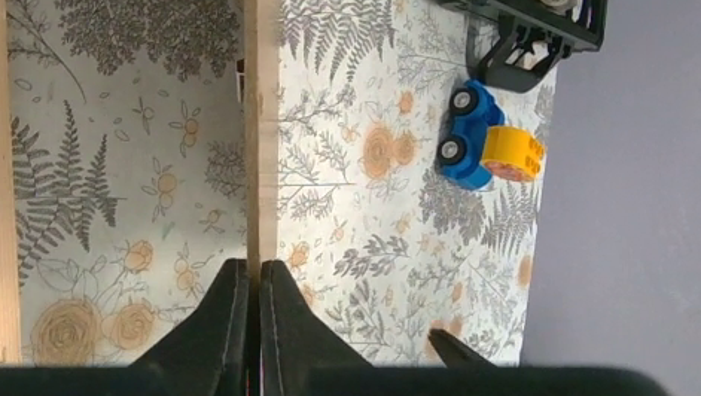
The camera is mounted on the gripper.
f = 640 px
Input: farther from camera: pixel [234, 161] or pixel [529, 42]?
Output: pixel [529, 42]
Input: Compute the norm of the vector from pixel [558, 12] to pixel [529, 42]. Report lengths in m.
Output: ~0.048 meters
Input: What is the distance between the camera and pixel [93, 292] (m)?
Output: ~0.324 meters
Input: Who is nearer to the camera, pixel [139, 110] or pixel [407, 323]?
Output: pixel [139, 110]
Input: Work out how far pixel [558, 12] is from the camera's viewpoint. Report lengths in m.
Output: ~0.662 meters
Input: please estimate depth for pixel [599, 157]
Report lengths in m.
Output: ~0.861 meters
